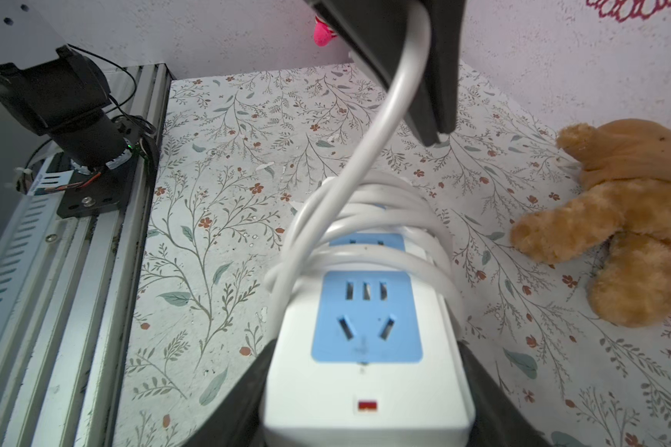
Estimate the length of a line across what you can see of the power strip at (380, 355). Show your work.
True size ≈ 5.5 cm
Opposite edges: (273, 355), (459, 355)
Apparent size = 459 − 273 = 186 px
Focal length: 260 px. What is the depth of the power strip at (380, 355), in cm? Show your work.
Distance = focal length × true size ÷ apparent size = 260 × 5.5 ÷ 186 = 7.7 cm
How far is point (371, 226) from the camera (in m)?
0.11
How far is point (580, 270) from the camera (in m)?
0.33
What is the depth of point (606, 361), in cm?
26.8
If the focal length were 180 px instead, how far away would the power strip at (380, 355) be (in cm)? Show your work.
Distance = focal length × true size ÷ apparent size = 180 × 5.5 ÷ 186 = 5.3 cm
